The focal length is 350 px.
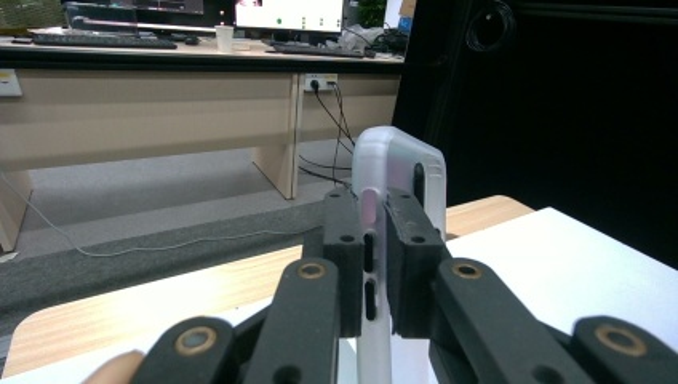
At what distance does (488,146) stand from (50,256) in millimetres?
1748

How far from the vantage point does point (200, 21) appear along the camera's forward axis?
5.429ft

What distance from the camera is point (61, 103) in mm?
1200

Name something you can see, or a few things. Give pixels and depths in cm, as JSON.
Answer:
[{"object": "translucent case", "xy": [400, 172], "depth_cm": 13.0}]

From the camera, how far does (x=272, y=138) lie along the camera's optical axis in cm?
167.1

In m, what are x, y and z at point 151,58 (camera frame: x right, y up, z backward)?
(-0.635, 0.454, -1.166)

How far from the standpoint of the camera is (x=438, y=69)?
1395mm

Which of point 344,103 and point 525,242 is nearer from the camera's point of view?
point 525,242

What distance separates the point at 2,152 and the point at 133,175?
768 millimetres

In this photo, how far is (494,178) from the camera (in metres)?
1.353

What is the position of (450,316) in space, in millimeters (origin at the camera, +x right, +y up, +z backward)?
(21, -24, -66)

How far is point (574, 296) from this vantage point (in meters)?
0.441

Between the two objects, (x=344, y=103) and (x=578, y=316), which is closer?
(x=578, y=316)

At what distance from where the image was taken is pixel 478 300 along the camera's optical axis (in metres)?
0.063

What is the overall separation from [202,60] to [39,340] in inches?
44.11

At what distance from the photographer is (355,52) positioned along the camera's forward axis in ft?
5.847

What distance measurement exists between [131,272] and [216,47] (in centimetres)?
95.3

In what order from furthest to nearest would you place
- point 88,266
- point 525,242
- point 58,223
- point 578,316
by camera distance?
point 58,223
point 88,266
point 525,242
point 578,316
